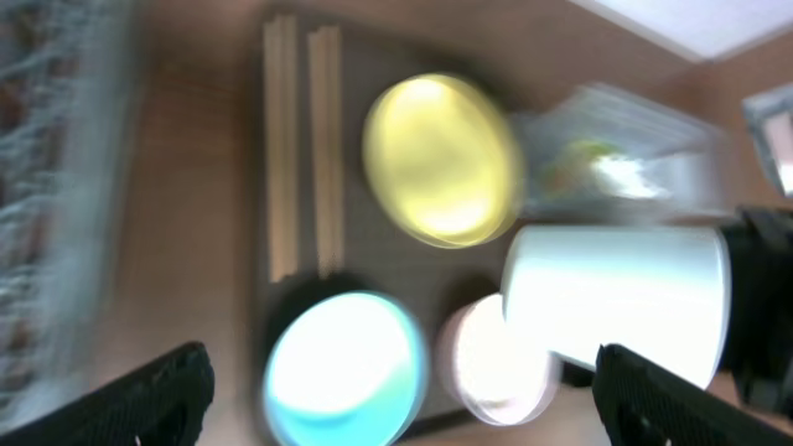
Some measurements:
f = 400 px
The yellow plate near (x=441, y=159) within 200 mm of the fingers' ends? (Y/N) N
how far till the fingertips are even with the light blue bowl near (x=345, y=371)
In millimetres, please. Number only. 181
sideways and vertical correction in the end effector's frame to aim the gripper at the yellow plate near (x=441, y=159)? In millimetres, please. 47 right / 58 down
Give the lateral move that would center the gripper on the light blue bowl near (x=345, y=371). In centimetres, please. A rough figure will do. 4 left
